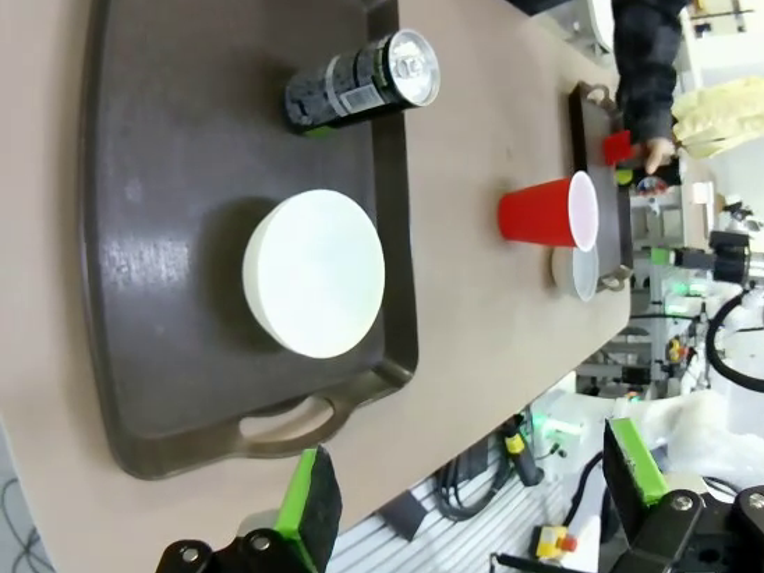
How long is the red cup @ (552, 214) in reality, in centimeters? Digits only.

13.1

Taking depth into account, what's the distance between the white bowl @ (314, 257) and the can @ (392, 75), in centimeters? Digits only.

13.2

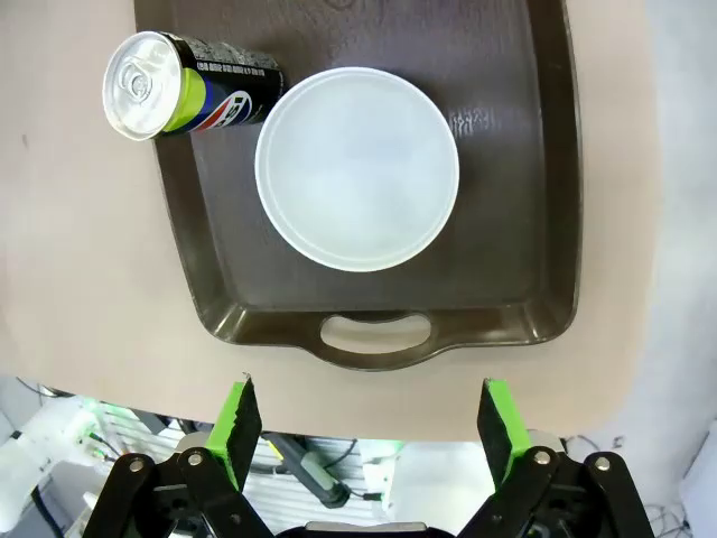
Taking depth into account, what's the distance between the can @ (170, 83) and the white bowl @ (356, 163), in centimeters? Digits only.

13.6

